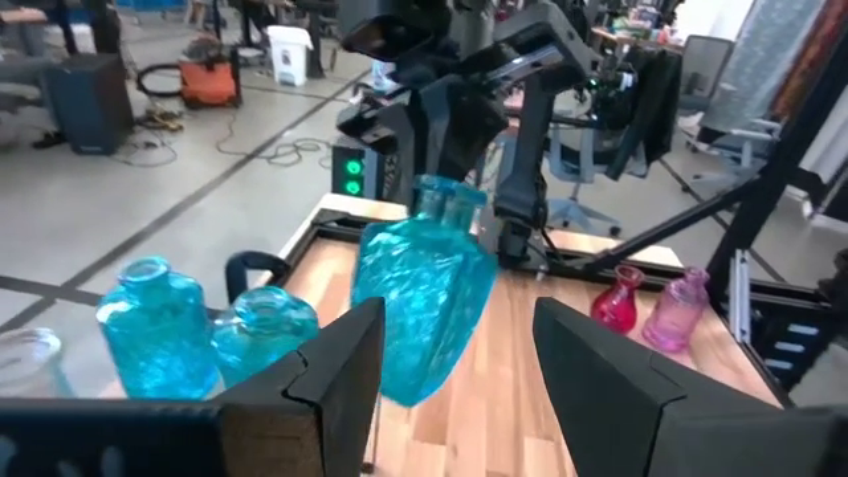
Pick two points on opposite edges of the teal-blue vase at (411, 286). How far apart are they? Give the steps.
Real size ≈ 7.5 cm
Endpoints: (357, 265), (482, 313)
Size in the image = sqrt((482 - 357)^2 + (313 - 265)^2) = 134 px
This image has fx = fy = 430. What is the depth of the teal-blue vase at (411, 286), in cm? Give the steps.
Depth = focal length * real size / size in the image = 430 * 7.5 / 134 = 24.1 cm
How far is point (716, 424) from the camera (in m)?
0.05
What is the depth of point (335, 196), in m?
0.95
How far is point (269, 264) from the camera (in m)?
0.67
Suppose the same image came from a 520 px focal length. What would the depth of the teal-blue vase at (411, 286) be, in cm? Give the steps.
Depth = focal length * real size / size in the image = 520 * 7.5 / 134 = 29.1 cm
